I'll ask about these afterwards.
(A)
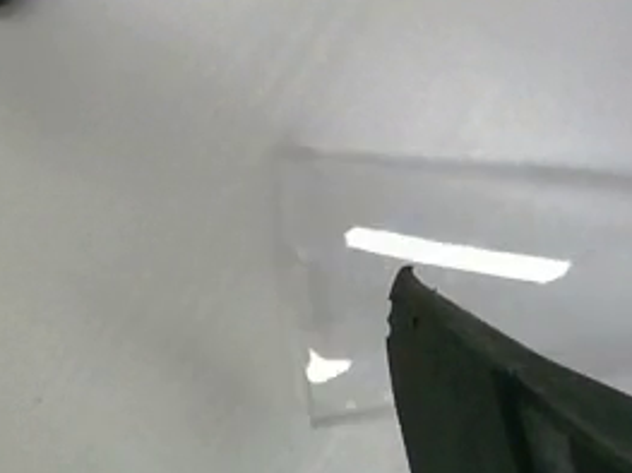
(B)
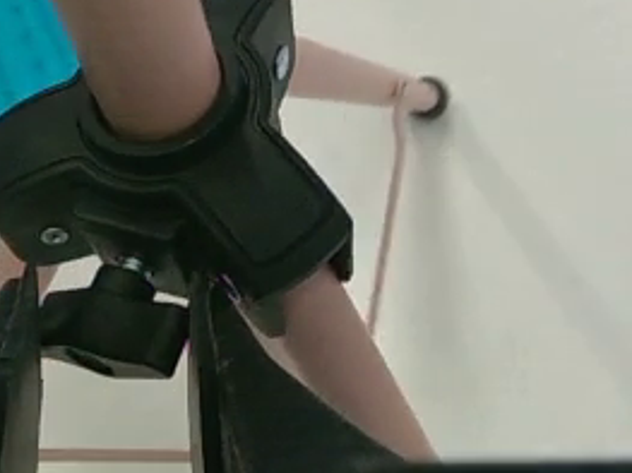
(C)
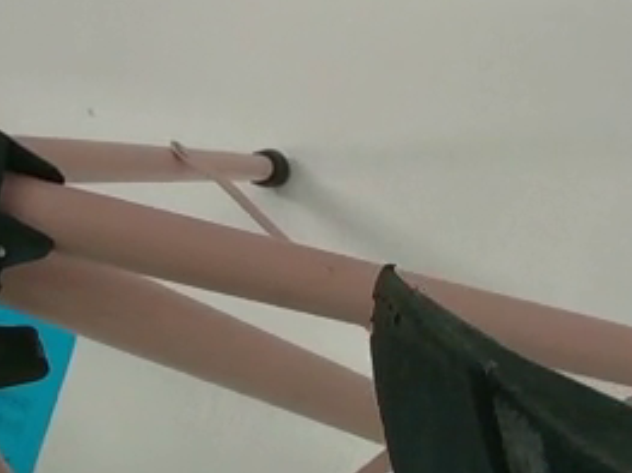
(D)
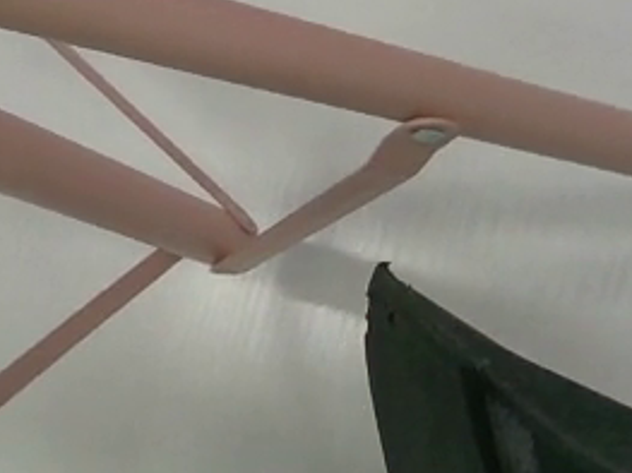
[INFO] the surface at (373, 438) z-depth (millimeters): 314
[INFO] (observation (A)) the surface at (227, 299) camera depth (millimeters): 278
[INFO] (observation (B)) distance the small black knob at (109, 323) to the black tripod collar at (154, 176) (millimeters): 23
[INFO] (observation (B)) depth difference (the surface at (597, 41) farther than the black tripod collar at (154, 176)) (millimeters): 332
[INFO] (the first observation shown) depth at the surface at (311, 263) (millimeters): 278
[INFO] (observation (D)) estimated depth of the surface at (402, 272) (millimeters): 321
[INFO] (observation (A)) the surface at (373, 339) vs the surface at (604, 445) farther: surface at (373, 339)
